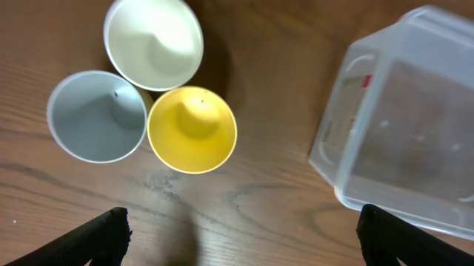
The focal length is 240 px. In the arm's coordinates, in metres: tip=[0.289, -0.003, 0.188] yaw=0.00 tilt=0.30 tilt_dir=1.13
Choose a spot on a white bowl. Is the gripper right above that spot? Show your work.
White bowl: at (152, 28)
Spot straight below the gripper: (216, 134)
Error right in the image: about -0.061 m
Error up in the image: about 0.105 m
Image right, in the arm's axes = (cos(yaw), sin(yaw)) = (cos(0.00), sin(0.00)) = (1.000, 0.000)
Image up, in the arm's axes = (-sin(yaw), cos(yaw)) = (0.000, 1.000)
Move = error right * image right + error up * image up = -0.061 * (1.000, 0.000) + 0.105 * (0.000, 1.000) = (-0.061, 0.105) m
Goal = tip + move = (0.289, -0.003) + (-0.061, 0.105) = (0.228, 0.102) m
Length of the move = sqrt((-0.061)^2 + 0.105^2) = 0.121 m
Lined up (within 0.02 m)? 0.121 >= 0.02, so no
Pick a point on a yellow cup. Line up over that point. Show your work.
Yellow cup: at (191, 129)
Spot straight below the gripper: (216, 134)
Error right in the image: about -0.029 m
Error up in the image: about 0.003 m
Image right, in the arm's axes = (cos(yaw), sin(yaw)) = (cos(0.00), sin(0.00)) = (1.000, 0.000)
Image up, in the arm's axes = (-sin(yaw), cos(yaw)) = (0.000, 1.000)
Move = error right * image right + error up * image up = -0.029 * (1.000, 0.000) + 0.003 * (0.000, 1.000) = (-0.029, 0.003) m
Goal = tip + move = (0.289, -0.003) + (-0.029, 0.003) = (0.260, 0.000) m
Length of the move = sqrt((-0.029)^2 + 0.003^2) = 0.029 m
Lined up before moving (within 0.02 m)? 0.029 >= 0.02, so no
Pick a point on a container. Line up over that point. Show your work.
Container: at (392, 155)
Spot straight below the gripper: (216, 134)
Error right in the image: about 0.242 m
Error up in the image: about -0.036 m
Image right, in the arm's axes = (cos(yaw), sin(yaw)) = (cos(0.00), sin(0.00)) = (1.000, 0.000)
Image up, in the arm's axes = (-sin(yaw), cos(yaw)) = (0.000, 1.000)
Move = error right * image right + error up * image up = 0.242 * (1.000, 0.000) + (-0.036) * (0.000, 1.000) = (0.242, -0.036) m
Goal = tip + move = (0.289, -0.003) + (0.242, -0.036) = (0.531, -0.039) m
Length of the move = sqrt(0.242^2 + (-0.036)^2) = 0.245 m
Lined up before moving (within 0.02 m)? 0.245 >= 0.02, so no
